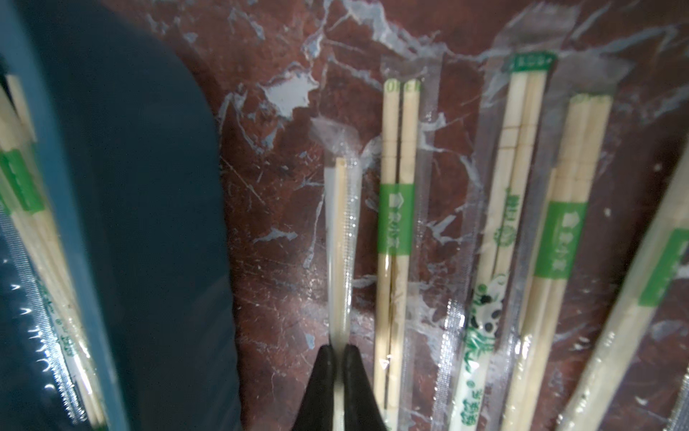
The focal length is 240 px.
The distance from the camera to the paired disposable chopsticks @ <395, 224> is 3.8 inches.
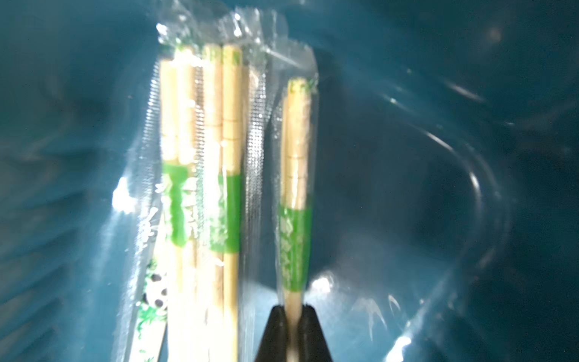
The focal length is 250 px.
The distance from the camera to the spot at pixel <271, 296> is 4.1 inches.
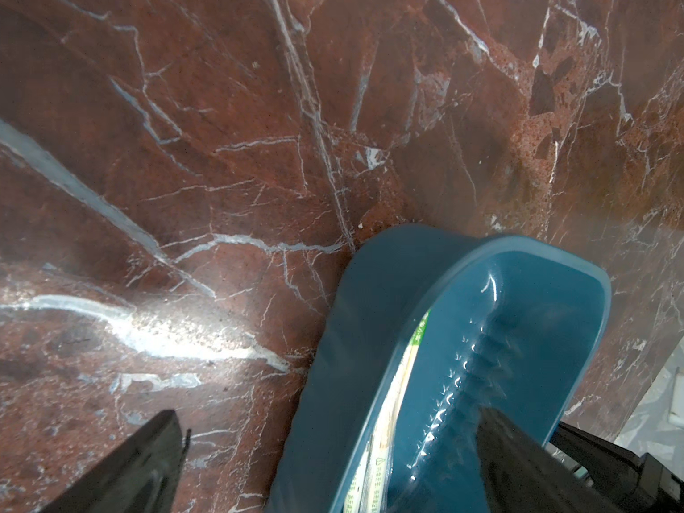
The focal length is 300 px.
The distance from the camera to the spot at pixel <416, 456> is 10.0 inches.
